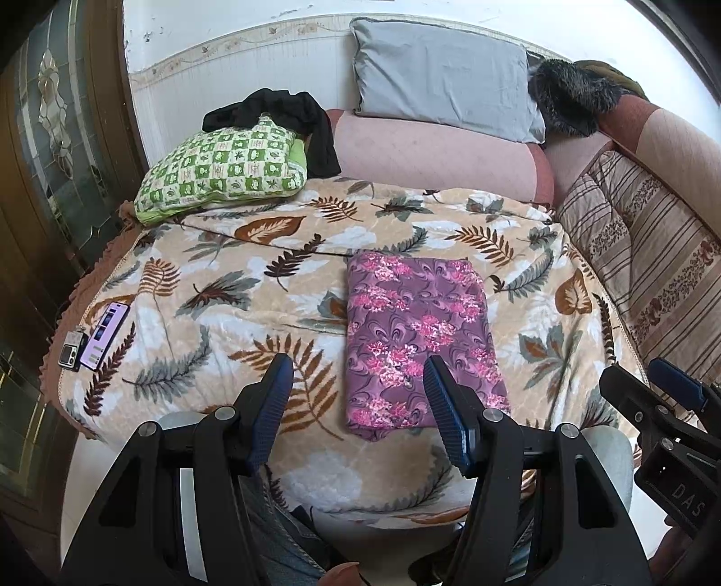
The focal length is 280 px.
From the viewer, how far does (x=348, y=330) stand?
400 mm

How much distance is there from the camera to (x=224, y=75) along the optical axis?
0.713 m

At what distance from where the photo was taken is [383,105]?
693 millimetres

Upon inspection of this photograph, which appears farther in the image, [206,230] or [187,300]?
[206,230]

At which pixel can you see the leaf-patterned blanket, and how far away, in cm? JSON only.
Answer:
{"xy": [217, 279], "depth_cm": 49.7}

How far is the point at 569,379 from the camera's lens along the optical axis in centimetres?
33.6

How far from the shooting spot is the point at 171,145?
0.903m

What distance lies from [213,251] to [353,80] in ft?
2.414

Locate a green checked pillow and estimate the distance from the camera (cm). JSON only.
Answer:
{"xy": [221, 167], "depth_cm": 57.6}

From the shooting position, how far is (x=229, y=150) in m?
0.579

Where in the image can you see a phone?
[105, 331]

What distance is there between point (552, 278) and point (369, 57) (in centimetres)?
79.7

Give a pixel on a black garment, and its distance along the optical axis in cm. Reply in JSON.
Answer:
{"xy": [289, 113], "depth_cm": 65.9}

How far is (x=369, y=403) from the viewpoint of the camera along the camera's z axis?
1.031 feet

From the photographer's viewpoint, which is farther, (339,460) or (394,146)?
(394,146)

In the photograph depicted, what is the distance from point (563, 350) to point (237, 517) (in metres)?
0.519

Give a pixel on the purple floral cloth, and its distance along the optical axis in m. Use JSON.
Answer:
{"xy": [418, 333], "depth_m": 0.373}

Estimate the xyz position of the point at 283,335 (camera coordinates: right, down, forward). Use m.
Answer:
(-0.113, 0.061, 0.412)

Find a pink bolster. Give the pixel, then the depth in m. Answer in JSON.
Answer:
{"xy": [431, 154], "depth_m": 0.688}

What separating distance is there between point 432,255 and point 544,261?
0.926ft

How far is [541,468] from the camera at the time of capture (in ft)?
0.198

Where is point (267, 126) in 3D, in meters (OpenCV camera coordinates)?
(-0.249, -0.470, 0.640)

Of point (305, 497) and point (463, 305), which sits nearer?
point (305, 497)
